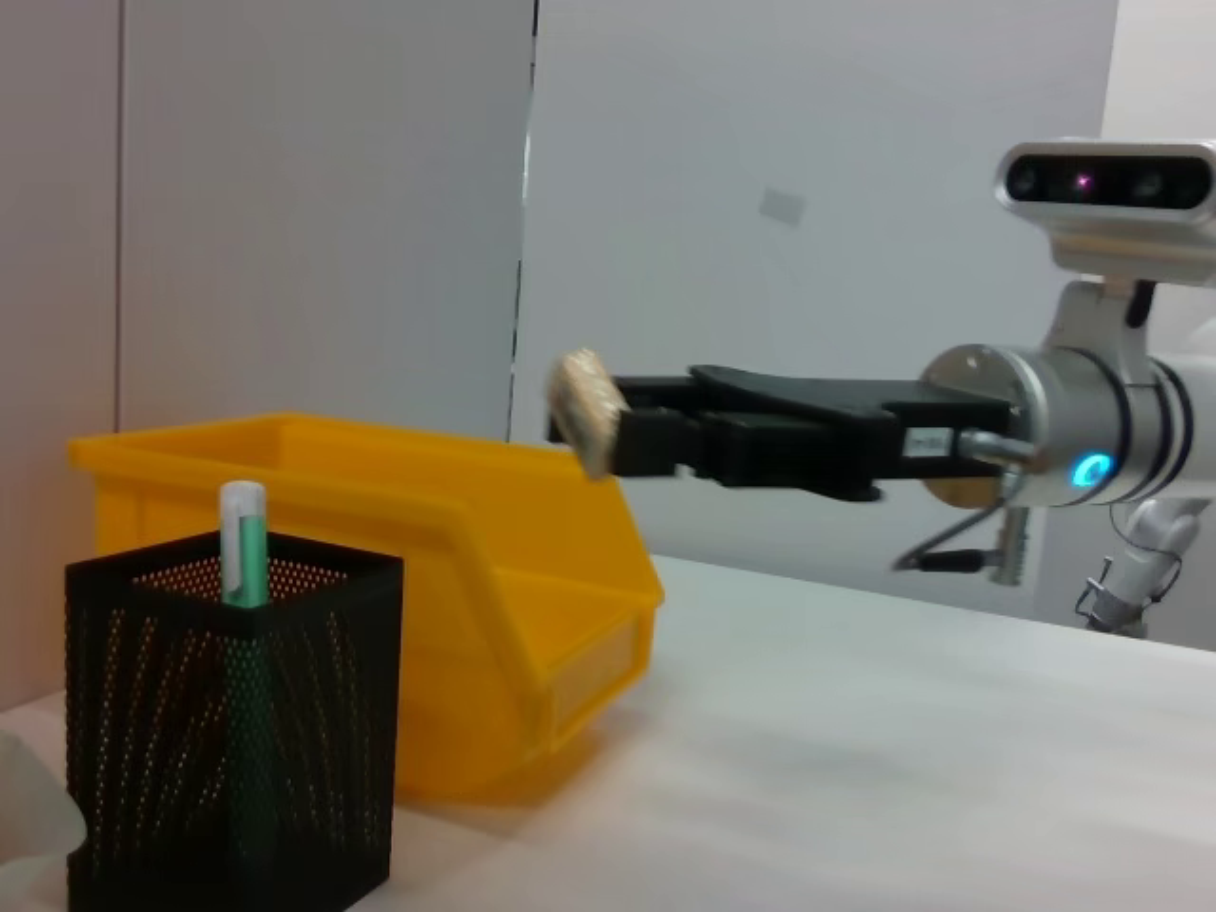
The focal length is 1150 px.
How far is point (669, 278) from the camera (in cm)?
86.2
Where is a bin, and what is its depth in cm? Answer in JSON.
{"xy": [534, 593], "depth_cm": 54.5}
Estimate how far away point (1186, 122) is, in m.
2.080
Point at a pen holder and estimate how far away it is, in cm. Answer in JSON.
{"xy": [234, 730], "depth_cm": 32.0}
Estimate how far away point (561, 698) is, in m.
0.438
